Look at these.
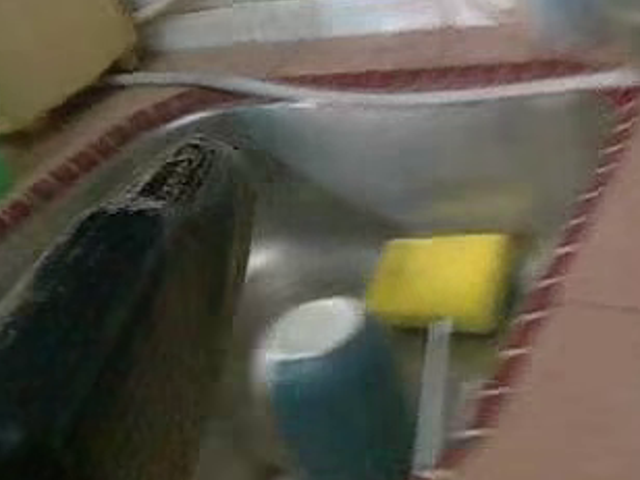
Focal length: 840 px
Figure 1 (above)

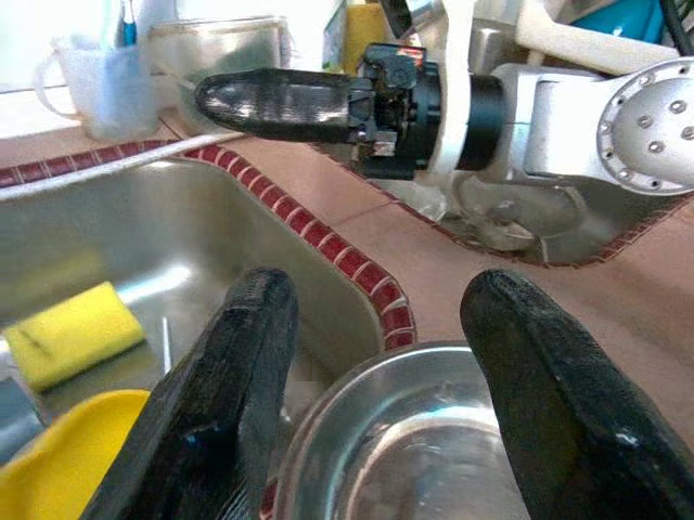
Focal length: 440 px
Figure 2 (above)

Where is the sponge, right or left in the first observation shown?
right
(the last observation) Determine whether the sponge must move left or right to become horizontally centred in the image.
right
